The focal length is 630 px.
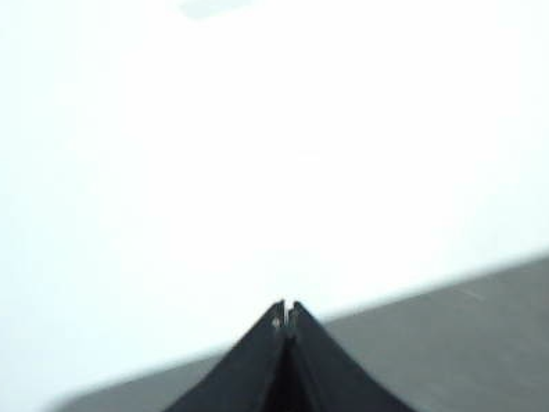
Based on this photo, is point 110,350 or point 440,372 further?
point 110,350

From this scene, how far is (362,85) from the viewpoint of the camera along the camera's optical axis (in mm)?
820

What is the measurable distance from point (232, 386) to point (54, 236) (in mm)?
790

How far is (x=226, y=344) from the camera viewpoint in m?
0.933

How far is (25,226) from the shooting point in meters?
0.821

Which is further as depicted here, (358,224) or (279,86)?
(358,224)

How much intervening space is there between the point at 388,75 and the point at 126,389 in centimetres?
57.2

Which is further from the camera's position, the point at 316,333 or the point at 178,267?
the point at 178,267

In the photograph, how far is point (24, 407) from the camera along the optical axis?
91.8cm

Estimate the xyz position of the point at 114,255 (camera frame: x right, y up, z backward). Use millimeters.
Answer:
(-216, -67, -857)

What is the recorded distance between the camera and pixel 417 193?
897 mm

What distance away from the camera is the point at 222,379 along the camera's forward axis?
0.315ft

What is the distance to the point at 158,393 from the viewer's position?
0.884m

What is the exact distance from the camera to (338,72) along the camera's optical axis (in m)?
0.809

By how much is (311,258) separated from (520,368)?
0.314 m

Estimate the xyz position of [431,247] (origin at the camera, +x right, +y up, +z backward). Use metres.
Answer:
(0.236, -0.062, -0.940)

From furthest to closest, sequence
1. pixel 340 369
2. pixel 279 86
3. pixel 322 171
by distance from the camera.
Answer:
pixel 322 171 > pixel 279 86 > pixel 340 369

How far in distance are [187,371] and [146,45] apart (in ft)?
1.504

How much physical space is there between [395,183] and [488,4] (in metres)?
0.263

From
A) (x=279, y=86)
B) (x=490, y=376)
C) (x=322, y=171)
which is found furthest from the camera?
(x=322, y=171)

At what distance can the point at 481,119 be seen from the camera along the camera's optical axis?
866mm

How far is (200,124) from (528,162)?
18.72 inches

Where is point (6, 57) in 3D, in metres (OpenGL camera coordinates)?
(-0.312, 0.173, -0.739)
